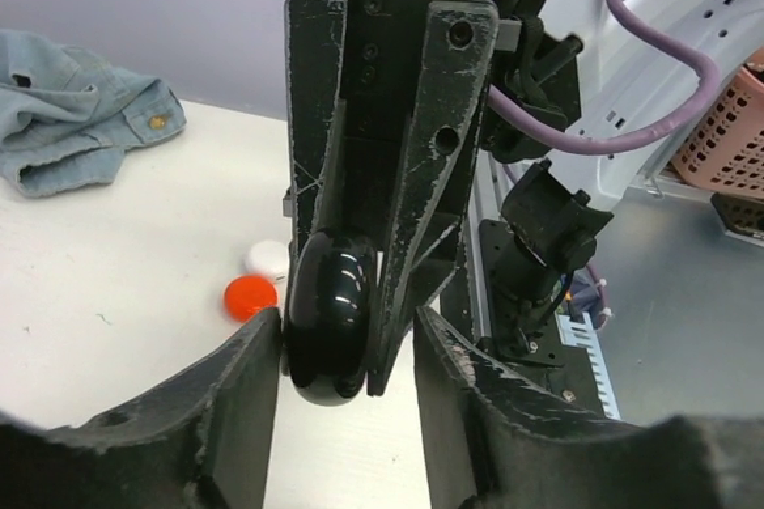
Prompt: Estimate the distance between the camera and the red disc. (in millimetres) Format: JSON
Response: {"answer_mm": 468}

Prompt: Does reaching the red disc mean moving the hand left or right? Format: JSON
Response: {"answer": "left"}

